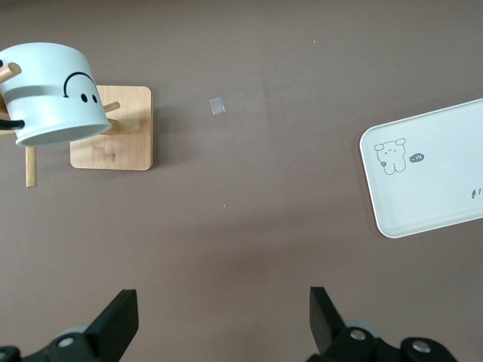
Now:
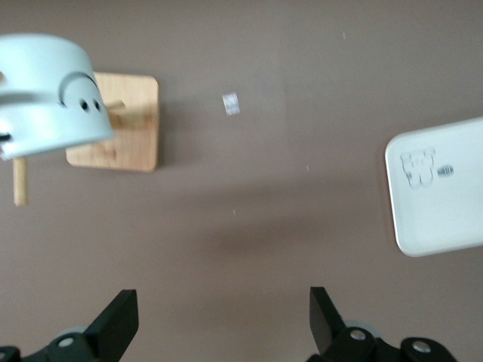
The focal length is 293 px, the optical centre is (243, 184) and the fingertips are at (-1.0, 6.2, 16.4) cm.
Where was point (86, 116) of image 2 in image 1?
[86, 106]
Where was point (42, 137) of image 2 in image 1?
[48, 123]
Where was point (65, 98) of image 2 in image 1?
[68, 91]
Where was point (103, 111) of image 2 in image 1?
[100, 104]
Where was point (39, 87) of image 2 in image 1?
[47, 82]
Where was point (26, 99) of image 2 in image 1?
[36, 92]
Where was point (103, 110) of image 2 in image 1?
[100, 104]
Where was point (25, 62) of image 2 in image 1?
[36, 62]
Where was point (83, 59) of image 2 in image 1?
[84, 63]
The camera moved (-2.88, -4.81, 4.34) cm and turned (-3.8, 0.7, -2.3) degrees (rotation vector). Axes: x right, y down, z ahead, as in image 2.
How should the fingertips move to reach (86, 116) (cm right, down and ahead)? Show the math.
Same point in image 1: (86, 106)
Lens distortion: small
With the camera's turn undone = (86, 106) rotated by (3.8, -0.7, 2.3) degrees = (82, 78)
Disparity in y = 78 − 116 = -38 px
Pixels from centre = 78 − 184 = -106 px
Depth = (focal length × move down − pixels from centre × move ahead) / disparity = (293 × (-4.81) − (-106) × 4.34) / (-38) = (-1409.33 − (-460.04)) / (-38) = -949.29 / (-38) = 25.0 cm
Right of the camera = (x − centre x) × depth / focal length = (86 − 243) × 25.0 / 293 = -13.4 cm
Down from the camera = (y − centre y) × depth / focal length = (116 − 184) × 25.0 / 293 = -5.8 cm
Offset = (right, down, depth) − fingertips = (-13.4, -5.8, 25.0) − (-1.0, 6.2, 16.4) = (-12.4, -12.0, 8.6) cm
Would closing now pinch that exact spot? no
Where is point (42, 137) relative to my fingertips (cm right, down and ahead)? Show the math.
Same point in image 1: (48, 123)
Lens distortion: small
With the camera's turn undone = (48, 123) rotated by (3.8, -0.7, 2.3) degrees = (42, 94)
Disparity in y = 94 − 137 = -43 px
Pixels from centre = 94 − 184 = -90 px
Depth = (focal length × move down − pixels from centre × move ahead) / disparity = (293 × (-4.81) − (-90) × 4.34) / (-43) = (-1409.33 − (-390.6)) / (-43) = -1018.73 / (-43) = 23.7 cm
Right of the camera ≈ -16.5 cm
Down from the camera ≈ -3.8 cm
Offset = (right, down, depth) − fingertips = (-16.5, -3.8, 23.7) − (-1.0, 6.2, 16.4) = (-15.5, -10.0, 7.3) cm
Would closing now pinch that exact spot? no
